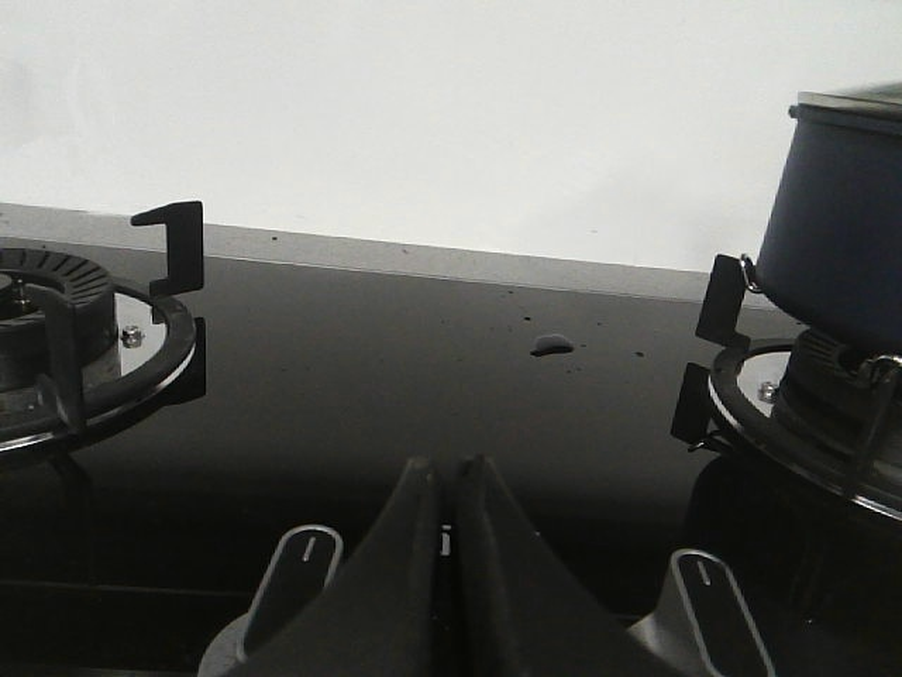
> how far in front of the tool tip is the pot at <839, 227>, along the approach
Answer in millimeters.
about 172 mm
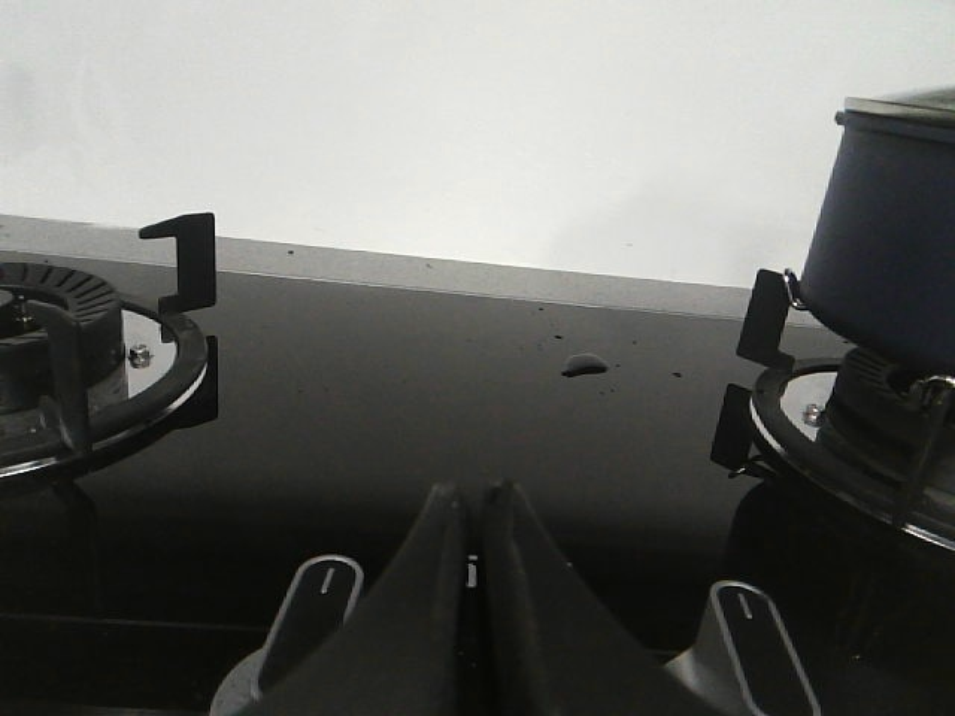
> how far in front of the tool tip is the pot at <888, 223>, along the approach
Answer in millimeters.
about 174 mm
